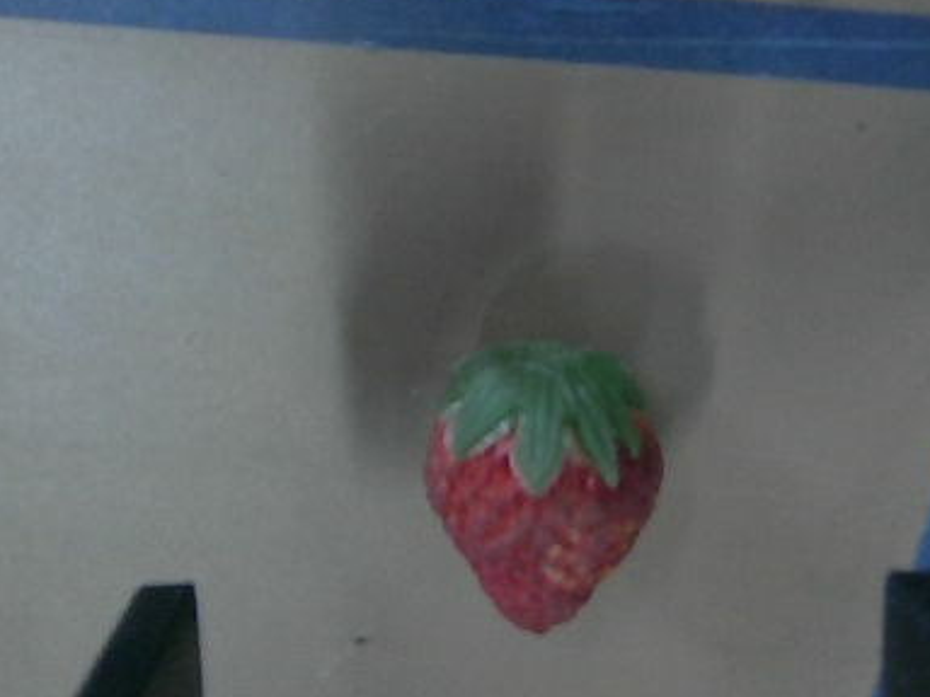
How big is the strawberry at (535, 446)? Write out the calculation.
Physical size: about 3.3 cm
Edges: (480, 355), (610, 570)
Apparent size = sqrt((610 - 480)^2 + (570 - 355)^2) = 251 px
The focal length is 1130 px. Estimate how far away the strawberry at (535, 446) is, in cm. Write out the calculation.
Depth = focal length * physical size / apparent size = 1130 * 3.3 / 251 = 14.9 cm
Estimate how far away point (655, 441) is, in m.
0.154
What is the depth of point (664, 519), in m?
0.179
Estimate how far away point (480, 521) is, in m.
0.147
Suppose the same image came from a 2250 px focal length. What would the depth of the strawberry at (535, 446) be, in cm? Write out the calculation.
Depth = focal length * physical size / apparent size = 2250 * 3.3 / 251 = 29.6 cm
